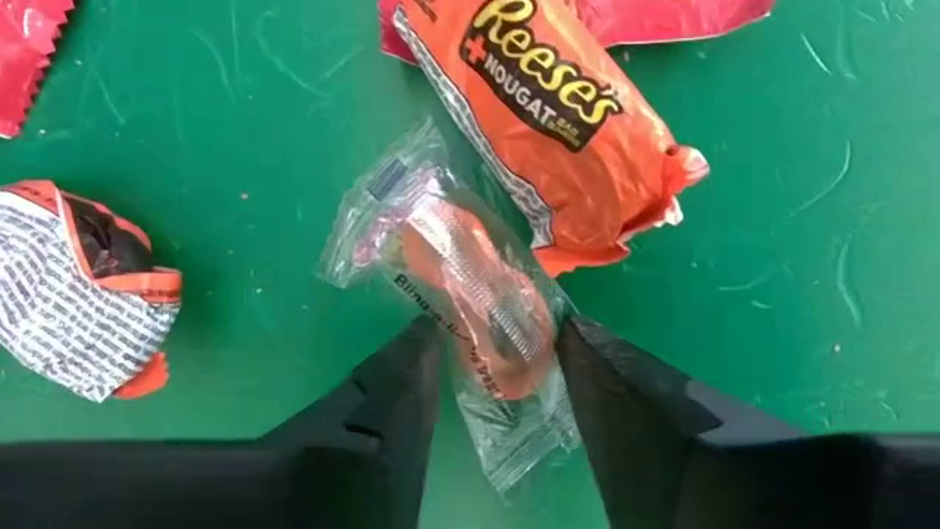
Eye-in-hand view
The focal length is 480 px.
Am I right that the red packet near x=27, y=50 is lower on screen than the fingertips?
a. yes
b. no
b
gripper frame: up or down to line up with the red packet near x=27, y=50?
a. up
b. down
a
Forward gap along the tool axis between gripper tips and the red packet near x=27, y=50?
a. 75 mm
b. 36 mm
b
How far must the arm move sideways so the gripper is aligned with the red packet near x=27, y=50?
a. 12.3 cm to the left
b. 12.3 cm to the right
a
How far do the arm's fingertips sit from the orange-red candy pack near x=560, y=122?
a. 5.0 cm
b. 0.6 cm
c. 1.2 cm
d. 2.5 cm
a
